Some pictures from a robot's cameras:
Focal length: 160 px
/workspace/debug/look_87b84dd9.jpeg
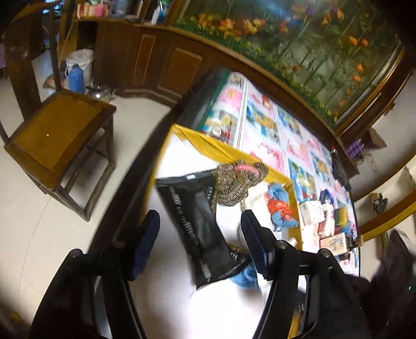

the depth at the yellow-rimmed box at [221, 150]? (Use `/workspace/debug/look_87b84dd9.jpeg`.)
Around 8.5 inches
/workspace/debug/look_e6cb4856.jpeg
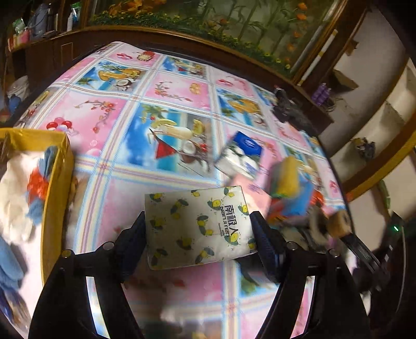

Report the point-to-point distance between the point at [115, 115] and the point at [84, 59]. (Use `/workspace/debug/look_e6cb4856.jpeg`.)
Around 10.2 inches
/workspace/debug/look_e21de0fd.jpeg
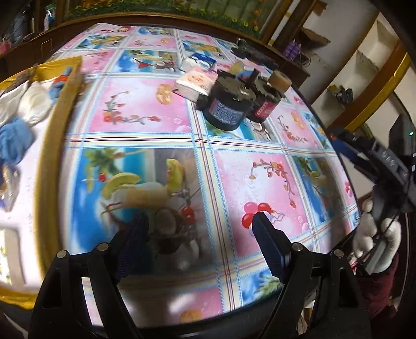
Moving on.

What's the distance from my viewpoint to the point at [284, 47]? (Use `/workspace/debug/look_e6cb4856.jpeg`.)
Around 35.8 inches
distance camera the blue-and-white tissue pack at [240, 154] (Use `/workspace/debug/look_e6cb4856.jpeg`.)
Around 8.3 inches
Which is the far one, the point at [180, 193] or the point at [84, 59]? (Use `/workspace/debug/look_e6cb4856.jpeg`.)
The point at [84, 59]
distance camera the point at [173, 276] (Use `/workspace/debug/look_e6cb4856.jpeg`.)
Around 5.1 inches
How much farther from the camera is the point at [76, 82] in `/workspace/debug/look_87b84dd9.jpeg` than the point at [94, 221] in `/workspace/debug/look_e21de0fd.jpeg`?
30.4 inches
